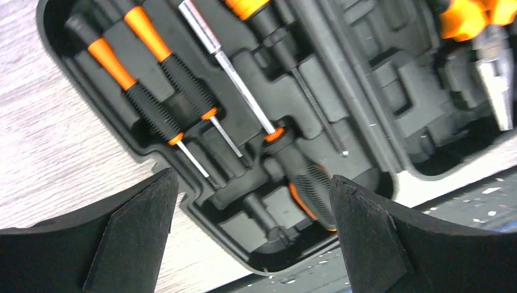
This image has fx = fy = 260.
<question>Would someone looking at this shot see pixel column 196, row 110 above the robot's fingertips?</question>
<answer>yes</answer>
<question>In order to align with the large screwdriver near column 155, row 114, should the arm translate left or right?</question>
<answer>left</answer>
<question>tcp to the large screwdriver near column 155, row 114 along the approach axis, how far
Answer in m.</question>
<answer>0.047 m</answer>
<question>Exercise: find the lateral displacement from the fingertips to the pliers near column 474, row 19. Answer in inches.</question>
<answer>right by 5.6 in</answer>
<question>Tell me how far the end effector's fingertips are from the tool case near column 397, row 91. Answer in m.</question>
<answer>0.127 m</answer>
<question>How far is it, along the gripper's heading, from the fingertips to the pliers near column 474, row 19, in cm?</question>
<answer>8.6 cm</answer>
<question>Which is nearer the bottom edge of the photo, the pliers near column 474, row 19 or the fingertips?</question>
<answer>the fingertips</answer>
